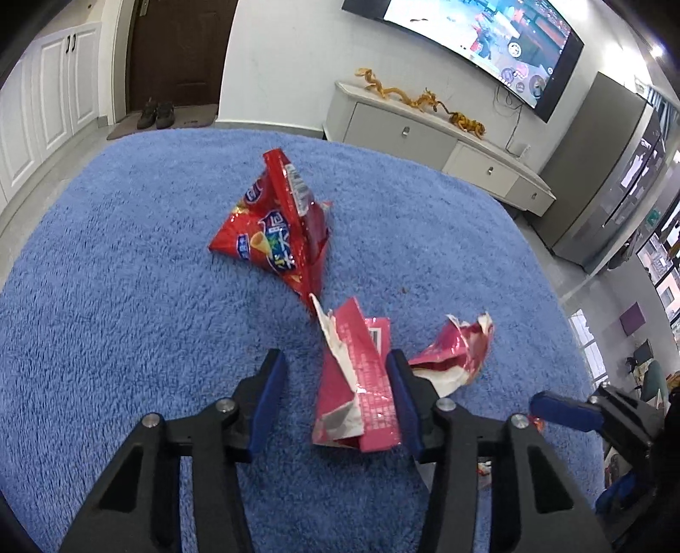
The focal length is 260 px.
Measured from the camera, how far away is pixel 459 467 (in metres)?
0.049

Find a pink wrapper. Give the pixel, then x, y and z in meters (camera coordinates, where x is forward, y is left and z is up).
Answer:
(361,383), at (0.103, -0.011, -0.041)

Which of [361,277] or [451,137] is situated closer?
[361,277]

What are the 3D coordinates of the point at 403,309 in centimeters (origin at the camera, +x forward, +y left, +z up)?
(16.7, -4.4, -1.5)

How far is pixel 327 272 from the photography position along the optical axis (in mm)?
168

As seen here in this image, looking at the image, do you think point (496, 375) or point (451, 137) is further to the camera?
point (451, 137)

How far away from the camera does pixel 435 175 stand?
0.319 m

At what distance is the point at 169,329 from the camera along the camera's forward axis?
117 millimetres

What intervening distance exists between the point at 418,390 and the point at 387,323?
0.054 meters

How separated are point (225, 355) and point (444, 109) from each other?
1.593 metres

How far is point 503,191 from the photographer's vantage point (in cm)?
141.1

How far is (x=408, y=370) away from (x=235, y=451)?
7.0 cm

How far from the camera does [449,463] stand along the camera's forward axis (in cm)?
5.0

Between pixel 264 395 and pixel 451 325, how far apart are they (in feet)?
0.354

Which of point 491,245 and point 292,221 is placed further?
point 491,245

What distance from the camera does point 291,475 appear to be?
0.094m

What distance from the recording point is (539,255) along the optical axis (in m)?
1.476

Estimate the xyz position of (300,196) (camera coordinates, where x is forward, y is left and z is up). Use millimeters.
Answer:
(110, 16, 40)
